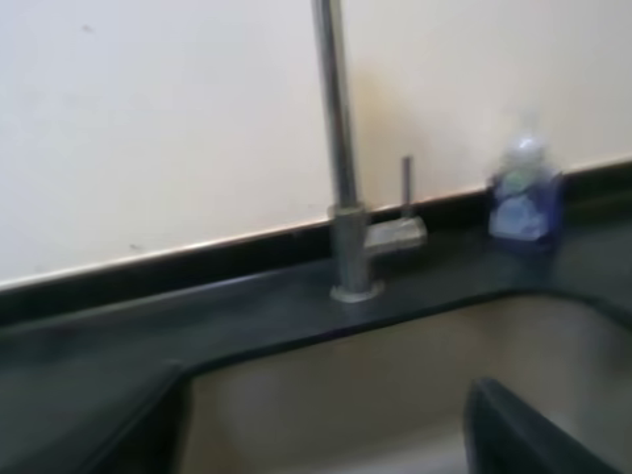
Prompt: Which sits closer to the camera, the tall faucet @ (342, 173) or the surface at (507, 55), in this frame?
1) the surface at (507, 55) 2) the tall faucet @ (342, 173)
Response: 2)

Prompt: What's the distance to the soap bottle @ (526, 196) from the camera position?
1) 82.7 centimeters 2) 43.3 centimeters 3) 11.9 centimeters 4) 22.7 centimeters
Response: 2)

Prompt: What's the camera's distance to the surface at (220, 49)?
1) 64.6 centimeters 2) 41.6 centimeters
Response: 2)

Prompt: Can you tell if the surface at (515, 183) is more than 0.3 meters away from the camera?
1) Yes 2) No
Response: 1)

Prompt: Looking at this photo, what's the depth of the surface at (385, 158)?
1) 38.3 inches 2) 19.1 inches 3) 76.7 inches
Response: 2)

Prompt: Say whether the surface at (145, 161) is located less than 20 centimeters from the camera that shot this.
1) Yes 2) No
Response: 2)

